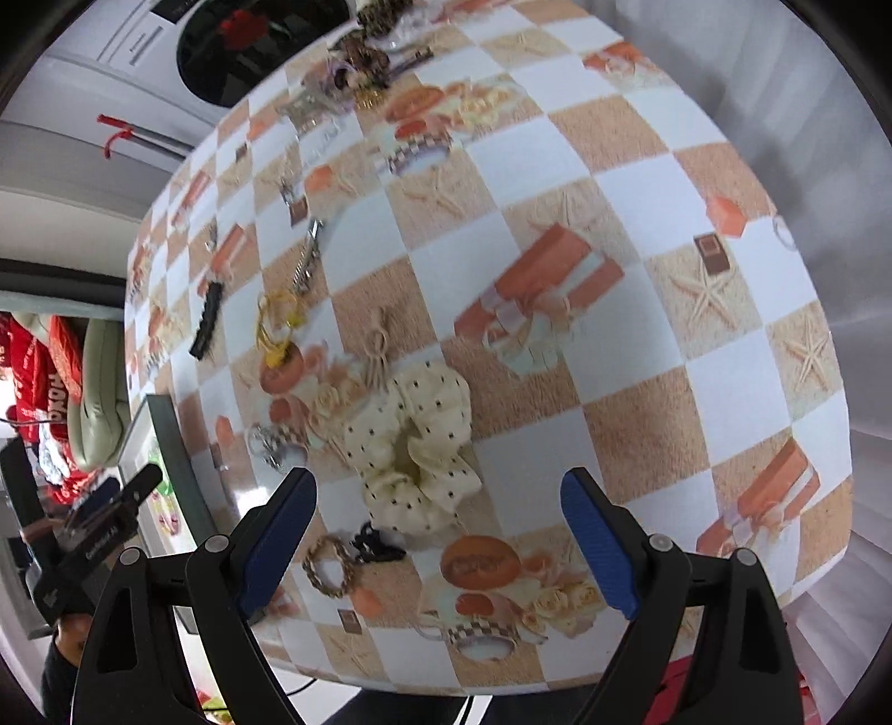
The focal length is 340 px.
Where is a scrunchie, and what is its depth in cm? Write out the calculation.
Location: (404, 441)
Edges: (400, 373), (422, 534)
Apparent size = sqrt((422 - 400)^2 + (534 - 373)^2) = 162 px
Real size ≈ 9.2 cm
Depth = focal length * real size / apparent size = 340 * 9.2 / 162 = 19.3 cm
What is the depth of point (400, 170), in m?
0.221
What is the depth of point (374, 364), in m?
0.225
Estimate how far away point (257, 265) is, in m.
0.272
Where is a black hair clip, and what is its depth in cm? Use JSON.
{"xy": [199, 348], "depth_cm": 29.2}
